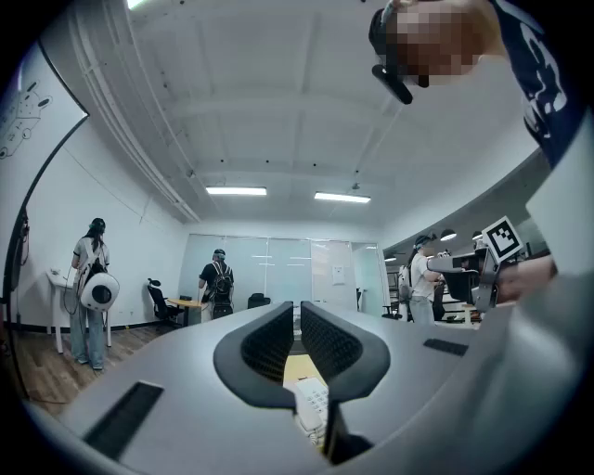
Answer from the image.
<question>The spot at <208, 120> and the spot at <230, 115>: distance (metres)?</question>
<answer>About 0.493 m</answer>
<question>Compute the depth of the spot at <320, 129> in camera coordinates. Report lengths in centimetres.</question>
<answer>About 244.2 cm</answer>
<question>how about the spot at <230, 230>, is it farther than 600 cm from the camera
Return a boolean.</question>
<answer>False</answer>
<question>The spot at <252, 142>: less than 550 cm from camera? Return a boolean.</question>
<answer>True</answer>
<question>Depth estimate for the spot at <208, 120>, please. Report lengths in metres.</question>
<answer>About 2.052 m</answer>
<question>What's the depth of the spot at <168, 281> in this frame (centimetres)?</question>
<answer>About 268.7 cm</answer>
